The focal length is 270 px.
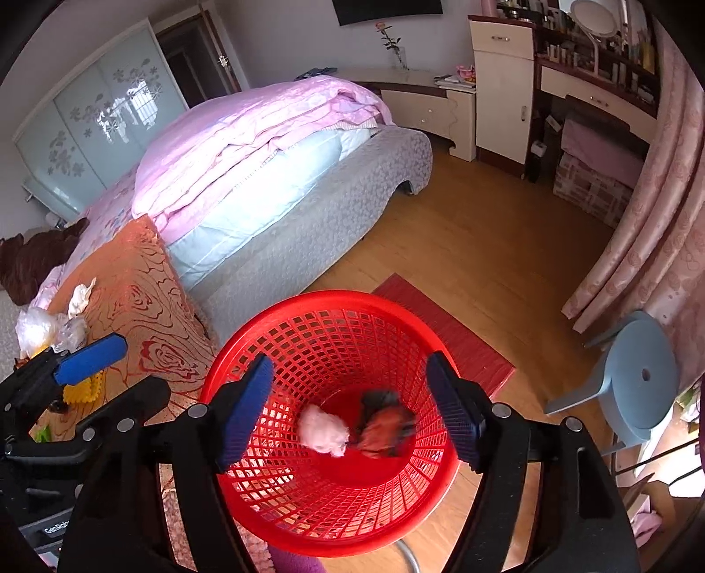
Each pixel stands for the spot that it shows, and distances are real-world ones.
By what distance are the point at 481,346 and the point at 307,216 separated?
2.059 feet

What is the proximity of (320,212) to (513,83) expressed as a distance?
38.96 inches

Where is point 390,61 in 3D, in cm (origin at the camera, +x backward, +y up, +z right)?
(-143.7, 165.8, 29.2)

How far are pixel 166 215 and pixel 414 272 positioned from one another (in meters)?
0.80

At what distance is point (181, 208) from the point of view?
2.041 ft

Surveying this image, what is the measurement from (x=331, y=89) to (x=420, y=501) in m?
1.00

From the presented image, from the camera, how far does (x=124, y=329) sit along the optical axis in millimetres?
197

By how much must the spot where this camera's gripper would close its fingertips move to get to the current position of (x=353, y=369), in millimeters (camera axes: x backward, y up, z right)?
(-181, -57, 2)

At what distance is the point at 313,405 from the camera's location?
30.9 cm

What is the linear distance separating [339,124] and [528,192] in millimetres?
899

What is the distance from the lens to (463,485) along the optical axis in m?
0.50

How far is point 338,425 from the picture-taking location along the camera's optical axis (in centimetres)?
28.9

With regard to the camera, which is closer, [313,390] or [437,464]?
[437,464]

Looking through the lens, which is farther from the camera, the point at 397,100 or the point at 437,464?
the point at 397,100

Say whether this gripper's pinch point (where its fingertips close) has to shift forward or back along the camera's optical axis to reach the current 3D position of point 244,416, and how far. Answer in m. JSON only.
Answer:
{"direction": "back", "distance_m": 0.048}

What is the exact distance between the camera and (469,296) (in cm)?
80.1

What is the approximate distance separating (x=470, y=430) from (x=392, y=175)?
0.98 meters

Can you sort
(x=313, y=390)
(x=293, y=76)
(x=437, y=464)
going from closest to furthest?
(x=437, y=464) < (x=313, y=390) < (x=293, y=76)

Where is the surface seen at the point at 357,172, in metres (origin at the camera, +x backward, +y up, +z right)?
(-0.840, 0.388, 0.022)

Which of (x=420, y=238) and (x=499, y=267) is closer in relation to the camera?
(x=499, y=267)

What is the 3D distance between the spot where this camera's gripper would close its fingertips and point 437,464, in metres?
0.10

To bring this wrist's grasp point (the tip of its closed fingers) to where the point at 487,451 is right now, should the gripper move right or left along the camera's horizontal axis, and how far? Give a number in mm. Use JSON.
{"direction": "right", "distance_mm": 38}

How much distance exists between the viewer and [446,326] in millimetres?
374

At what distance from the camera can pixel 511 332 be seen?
27.33 inches

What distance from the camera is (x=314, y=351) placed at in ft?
0.91

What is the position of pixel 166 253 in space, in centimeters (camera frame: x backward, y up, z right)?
(-38.8, 6.3, -31.7)

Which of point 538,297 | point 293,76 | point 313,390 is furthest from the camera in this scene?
point 293,76
